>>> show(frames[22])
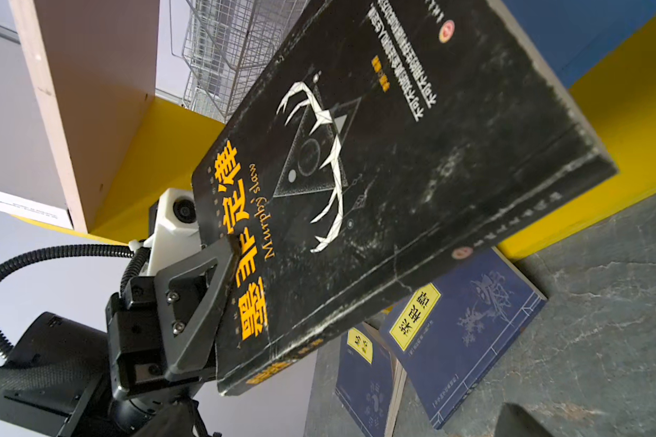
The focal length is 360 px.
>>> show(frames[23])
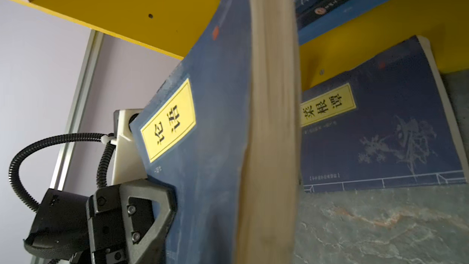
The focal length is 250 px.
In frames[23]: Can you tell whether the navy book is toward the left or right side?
Right.

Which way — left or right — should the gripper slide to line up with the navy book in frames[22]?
Right.

